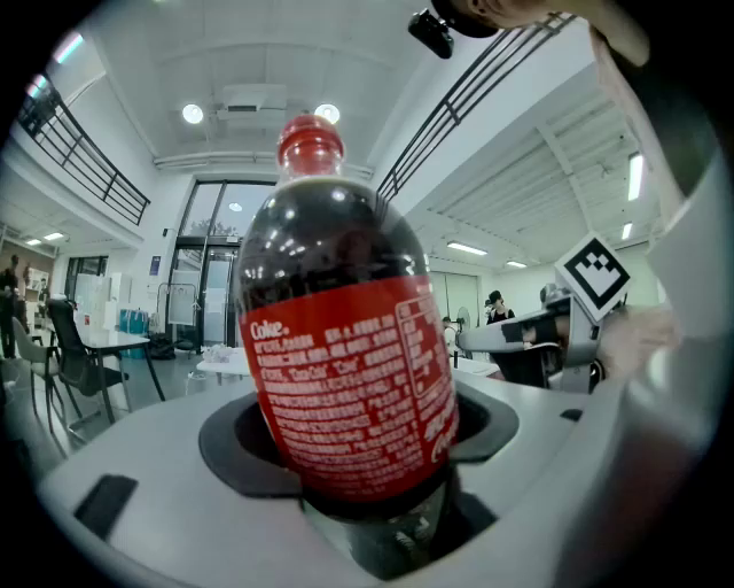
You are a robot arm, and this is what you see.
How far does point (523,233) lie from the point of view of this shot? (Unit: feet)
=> Approximately 10.6 feet.
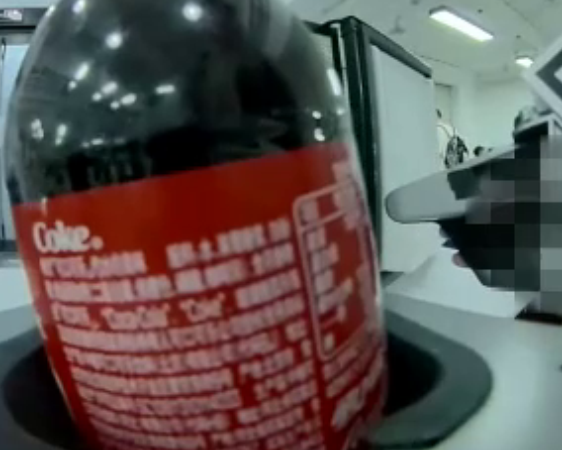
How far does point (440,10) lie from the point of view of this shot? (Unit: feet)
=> Approximately 8.0 feet.
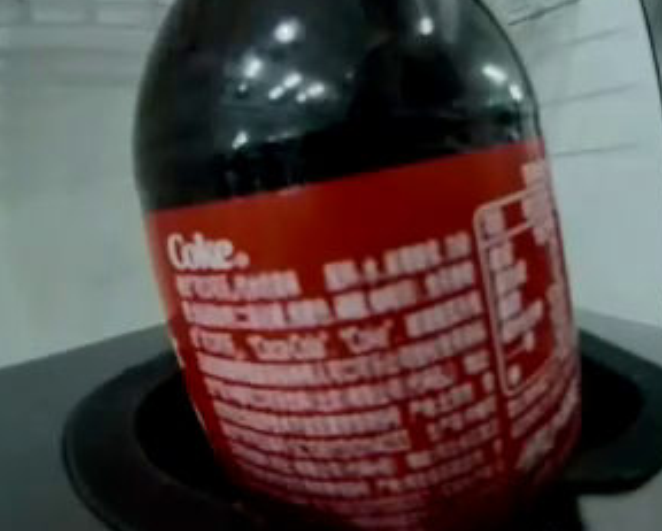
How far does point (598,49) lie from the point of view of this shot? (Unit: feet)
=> Approximately 0.5 feet.
